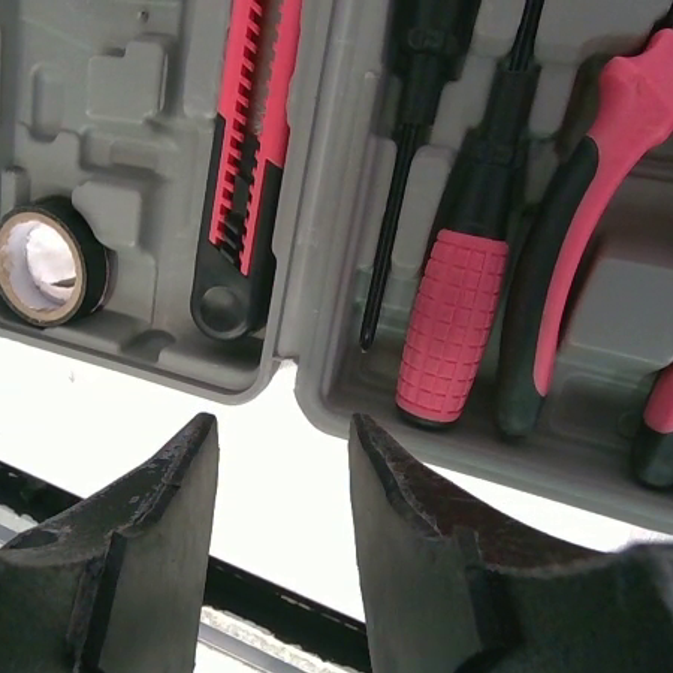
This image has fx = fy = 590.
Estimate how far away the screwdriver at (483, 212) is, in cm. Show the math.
Physical size ~ 1.9 cm
Opposite edges: (441, 202), (509, 219)
Apparent size = sqrt((509 - 441)**2 + (219 - 202)**2) = 70 px
Distance = focal length * physical size / apparent size = 590 * 1.9 / 70 = 16.0 cm
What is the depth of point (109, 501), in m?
0.09
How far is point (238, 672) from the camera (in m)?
0.24
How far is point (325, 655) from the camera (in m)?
0.23
